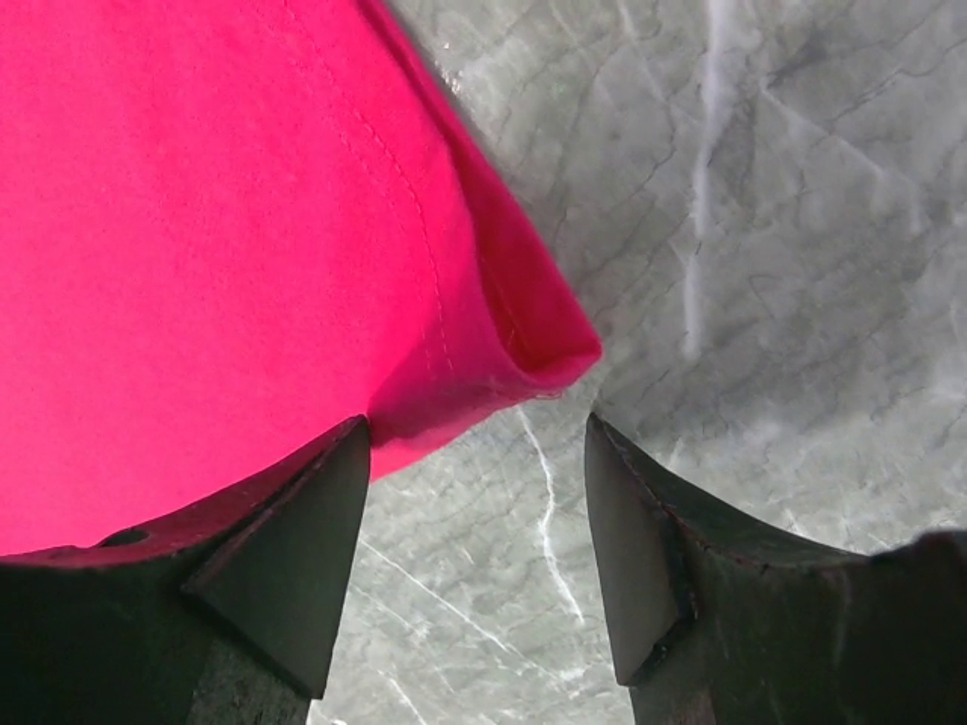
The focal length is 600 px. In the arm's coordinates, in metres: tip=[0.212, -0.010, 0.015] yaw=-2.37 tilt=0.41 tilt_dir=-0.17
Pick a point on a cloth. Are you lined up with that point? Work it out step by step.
Cloth: pixel (263, 240)
Where the gripper would land: (480, 421)
Offset right in the picture: about -0.054 m
Offset up in the picture: about 0.044 m
Picture right, in the arm's axes = (cos(yaw), sin(yaw)) = (cos(-2.37), sin(-2.37)) = (-0.717, -0.697)
Picture up, in the arm's axes = (-sin(yaw), cos(yaw)) = (0.697, -0.717)
Move = offset right * picture right + offset up * picture up = -0.054 * (-0.717, -0.697) + 0.044 * (0.697, -0.717) = (0.069, 0.006) m
Goal = tip + move = (0.212, -0.010) + (0.069, 0.006) = (0.281, -0.004) m
Distance to move = sqrt(0.069^2 + 0.006^2) = 0.069 m
Lined up (within 0.02 m)? 0.069 >= 0.02, so no
